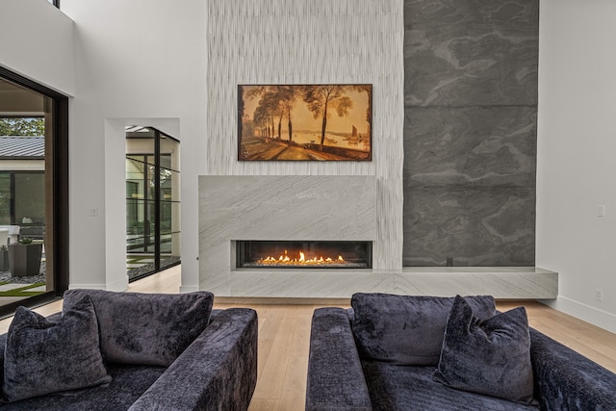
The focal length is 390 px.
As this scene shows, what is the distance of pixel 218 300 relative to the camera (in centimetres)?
454

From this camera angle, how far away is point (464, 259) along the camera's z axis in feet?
15.5

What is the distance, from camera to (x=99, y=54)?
485cm

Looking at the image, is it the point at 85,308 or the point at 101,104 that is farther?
the point at 101,104

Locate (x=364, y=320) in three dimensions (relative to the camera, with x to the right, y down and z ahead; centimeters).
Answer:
(28, 57, 191)

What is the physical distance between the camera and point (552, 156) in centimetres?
437

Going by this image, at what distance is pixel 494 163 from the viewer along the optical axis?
4.71 metres

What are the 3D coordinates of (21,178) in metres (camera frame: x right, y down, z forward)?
(-3.12, -0.29, 4.22)

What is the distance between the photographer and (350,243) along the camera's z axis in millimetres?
4680

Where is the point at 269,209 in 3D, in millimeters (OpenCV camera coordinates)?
(-449, 44, 4453)

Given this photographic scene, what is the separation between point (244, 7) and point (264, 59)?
2.13 feet

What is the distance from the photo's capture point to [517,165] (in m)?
4.70

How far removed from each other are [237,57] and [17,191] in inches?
111

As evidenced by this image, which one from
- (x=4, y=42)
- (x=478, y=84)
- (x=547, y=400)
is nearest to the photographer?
(x=547, y=400)

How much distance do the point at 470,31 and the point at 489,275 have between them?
9.60 feet

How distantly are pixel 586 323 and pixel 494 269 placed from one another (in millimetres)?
1037

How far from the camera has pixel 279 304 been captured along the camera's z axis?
14.7 ft

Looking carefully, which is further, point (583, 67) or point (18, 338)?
point (583, 67)

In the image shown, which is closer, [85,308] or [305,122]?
[85,308]

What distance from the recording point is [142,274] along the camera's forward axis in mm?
6082

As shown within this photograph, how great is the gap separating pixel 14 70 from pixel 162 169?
2.97m

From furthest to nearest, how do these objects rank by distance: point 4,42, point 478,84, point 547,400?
point 478,84, point 4,42, point 547,400

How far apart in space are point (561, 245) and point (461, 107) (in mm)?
1930
